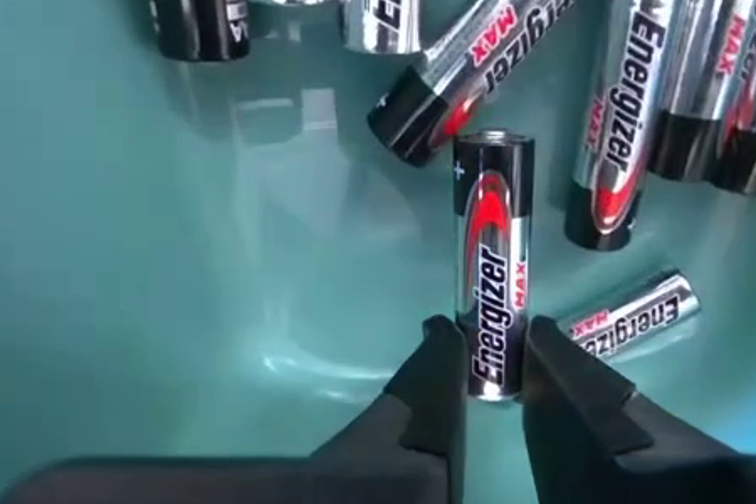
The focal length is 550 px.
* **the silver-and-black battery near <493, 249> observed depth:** 9.6 cm
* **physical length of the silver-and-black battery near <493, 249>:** 4.9 cm
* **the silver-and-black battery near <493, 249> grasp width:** 1.2 cm
